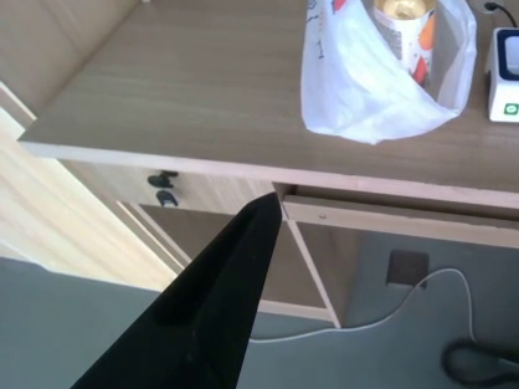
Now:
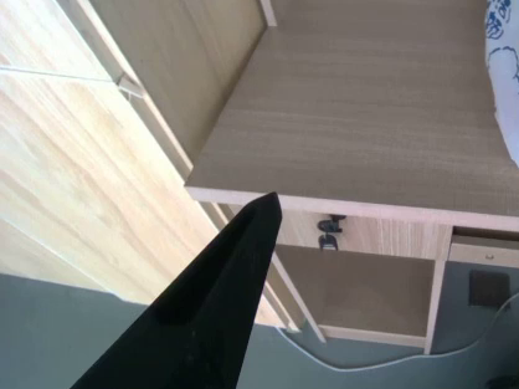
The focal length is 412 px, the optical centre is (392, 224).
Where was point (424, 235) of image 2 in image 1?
[252, 192]
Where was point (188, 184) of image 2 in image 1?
[21, 139]
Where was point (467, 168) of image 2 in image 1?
[280, 128]
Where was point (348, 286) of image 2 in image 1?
hidden
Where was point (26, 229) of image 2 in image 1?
out of view
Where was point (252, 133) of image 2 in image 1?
[95, 96]
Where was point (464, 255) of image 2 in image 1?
[301, 215]
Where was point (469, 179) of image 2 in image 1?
[278, 138]
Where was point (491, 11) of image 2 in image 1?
out of view
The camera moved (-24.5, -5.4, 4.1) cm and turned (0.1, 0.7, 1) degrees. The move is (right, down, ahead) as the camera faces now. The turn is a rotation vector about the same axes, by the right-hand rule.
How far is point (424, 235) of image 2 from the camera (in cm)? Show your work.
Same point in image 1: (252, 192)
Lens distortion: small
Corrected for the turn = (252, 192) rotated by (-0.1, -0.7, -1) degrees = (246, 195)
Disparity in x = 246 - 424 = -178 px
Pixels from centre = 246 - 392 = -146 px
Depth = (focal length * move right - pixels from centre * move ahead) / disparity = (412 * (-24.5) - (-146) * 4.1) / (-178) = (-10094 - (-598.6)) / (-178) = -9495.4 / (-178) = 53.3 cm
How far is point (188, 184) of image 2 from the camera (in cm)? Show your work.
Same point in image 1: (21, 139)
Lens distortion: small
Corrected for the turn = (21, 139) rotated by (-0.1, -0.7, -1) degrees = (10, 145)
Disparity in x = 10 - 188 = -178 px
Pixels from centre = 10 - 392 = -382 px
Depth = (focal length * move right - pixels from centre * move ahead) / disparity = (412 * (-24.5) - (-382) * 4.1) / (-178) = (-10094 - (-1566.2)) / (-178) = -8527.8 / (-178) = 47.9 cm
